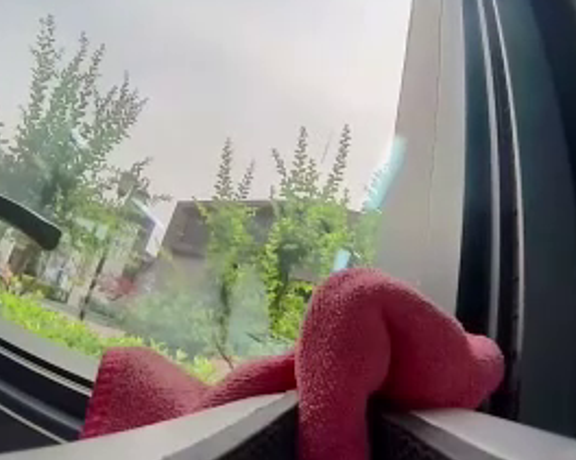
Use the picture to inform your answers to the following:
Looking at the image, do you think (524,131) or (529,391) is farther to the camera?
(524,131)

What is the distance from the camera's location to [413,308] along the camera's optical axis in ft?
0.318

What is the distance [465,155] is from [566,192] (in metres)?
0.054

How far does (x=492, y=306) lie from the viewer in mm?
115

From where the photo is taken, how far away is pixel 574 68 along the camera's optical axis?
0.124 meters

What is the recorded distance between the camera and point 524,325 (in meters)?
0.096

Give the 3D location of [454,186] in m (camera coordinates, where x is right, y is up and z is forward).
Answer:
(0.086, 0.023, 0.156)

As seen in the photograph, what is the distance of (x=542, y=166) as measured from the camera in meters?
0.116

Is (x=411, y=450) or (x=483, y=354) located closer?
(x=411, y=450)

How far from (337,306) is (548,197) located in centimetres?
10.1

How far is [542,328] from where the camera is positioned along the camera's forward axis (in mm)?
95

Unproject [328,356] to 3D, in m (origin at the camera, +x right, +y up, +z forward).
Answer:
(0.011, -0.038, 0.093)

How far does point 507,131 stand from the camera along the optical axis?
0.443 feet

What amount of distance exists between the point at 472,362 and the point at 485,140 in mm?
116

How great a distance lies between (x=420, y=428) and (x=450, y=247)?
95mm

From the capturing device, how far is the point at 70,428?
3.62 inches

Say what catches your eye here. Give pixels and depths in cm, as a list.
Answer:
- cloth (369, 341): 9.3 cm
